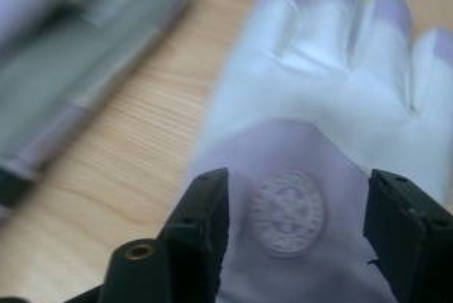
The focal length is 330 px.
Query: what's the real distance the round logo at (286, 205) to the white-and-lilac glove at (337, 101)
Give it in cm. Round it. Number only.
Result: 6
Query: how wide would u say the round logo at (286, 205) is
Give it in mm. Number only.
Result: 32
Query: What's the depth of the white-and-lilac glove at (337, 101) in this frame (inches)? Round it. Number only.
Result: 6
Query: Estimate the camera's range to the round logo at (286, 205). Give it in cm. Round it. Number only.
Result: 14
